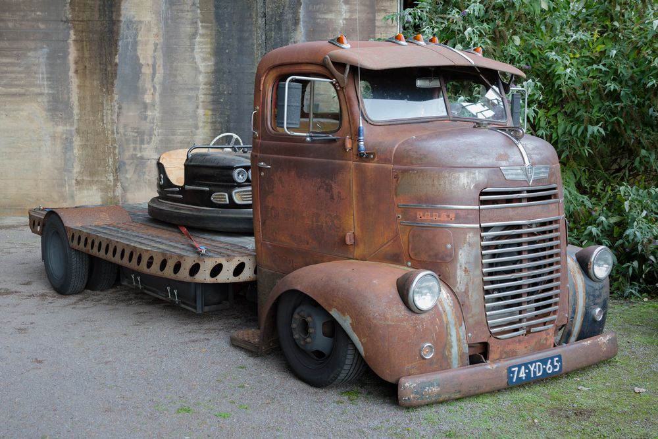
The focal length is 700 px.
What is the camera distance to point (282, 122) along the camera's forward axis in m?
5.07

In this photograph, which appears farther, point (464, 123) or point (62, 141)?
point (62, 141)

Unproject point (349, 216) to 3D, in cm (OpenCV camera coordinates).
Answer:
(14, -2, 469)

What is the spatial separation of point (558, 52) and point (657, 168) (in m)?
1.70

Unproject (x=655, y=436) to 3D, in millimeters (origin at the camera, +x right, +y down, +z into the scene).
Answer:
(1827, 1217, 3898)

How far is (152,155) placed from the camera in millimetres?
12562

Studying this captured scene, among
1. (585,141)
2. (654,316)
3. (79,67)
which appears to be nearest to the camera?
(654,316)

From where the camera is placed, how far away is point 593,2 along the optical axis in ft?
26.3

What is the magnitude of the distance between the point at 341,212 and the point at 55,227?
385cm

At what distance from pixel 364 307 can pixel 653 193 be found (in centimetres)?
436

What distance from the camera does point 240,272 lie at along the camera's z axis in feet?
17.6

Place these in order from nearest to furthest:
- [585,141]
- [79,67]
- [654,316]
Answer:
1. [654,316]
2. [585,141]
3. [79,67]

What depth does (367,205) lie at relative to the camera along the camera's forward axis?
458 cm

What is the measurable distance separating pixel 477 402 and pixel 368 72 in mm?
2260

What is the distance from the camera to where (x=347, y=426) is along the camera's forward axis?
157 inches

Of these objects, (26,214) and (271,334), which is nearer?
(271,334)

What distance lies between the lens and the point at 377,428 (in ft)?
13.0

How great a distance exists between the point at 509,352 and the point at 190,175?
352 cm

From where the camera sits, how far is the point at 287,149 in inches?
199

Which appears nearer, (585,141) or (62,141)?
(585,141)

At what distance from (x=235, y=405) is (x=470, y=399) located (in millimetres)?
1461

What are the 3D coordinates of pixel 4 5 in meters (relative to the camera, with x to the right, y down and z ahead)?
(-5.70, -3.75, 12.20)

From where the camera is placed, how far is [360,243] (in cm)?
465
